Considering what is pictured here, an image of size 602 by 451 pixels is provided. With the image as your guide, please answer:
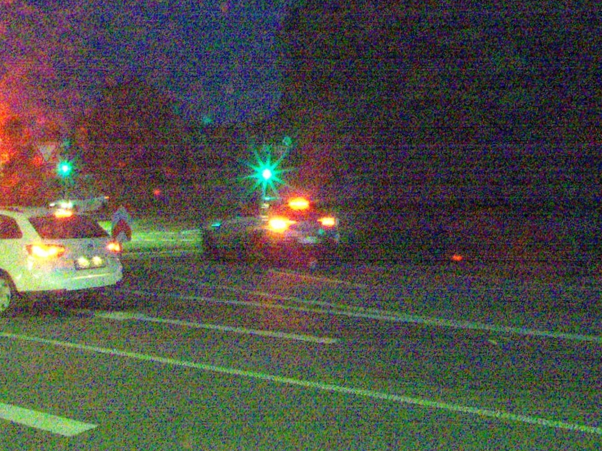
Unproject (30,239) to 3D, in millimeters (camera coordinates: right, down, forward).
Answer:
(-3557, 180, 8919)

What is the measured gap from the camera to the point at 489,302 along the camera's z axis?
10684 mm

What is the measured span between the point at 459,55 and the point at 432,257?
18.4 feet

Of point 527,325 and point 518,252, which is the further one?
point 518,252

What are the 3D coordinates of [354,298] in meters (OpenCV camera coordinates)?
(0.86, 1.12, 11.12)

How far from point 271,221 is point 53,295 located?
7.41 m

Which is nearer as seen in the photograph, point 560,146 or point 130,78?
point 560,146

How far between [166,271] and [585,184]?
37.9 feet

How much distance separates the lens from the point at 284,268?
15.8m

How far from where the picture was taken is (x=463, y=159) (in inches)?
769

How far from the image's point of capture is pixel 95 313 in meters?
9.33

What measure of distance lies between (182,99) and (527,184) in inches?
2137

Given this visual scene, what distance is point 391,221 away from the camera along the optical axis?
2372 centimetres

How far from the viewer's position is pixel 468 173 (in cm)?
1978

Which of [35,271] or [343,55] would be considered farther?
[343,55]

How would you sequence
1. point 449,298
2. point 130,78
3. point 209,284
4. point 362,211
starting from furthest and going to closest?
point 130,78, point 362,211, point 209,284, point 449,298

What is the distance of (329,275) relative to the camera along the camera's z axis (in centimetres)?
1455

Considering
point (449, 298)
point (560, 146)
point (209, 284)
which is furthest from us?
point (560, 146)

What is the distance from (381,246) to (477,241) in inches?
118

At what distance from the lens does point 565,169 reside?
17.8 metres

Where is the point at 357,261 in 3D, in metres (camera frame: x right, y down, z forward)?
(1.44, 0.89, 17.43)

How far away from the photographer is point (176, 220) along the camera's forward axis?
3802cm

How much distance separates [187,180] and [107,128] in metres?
12.7
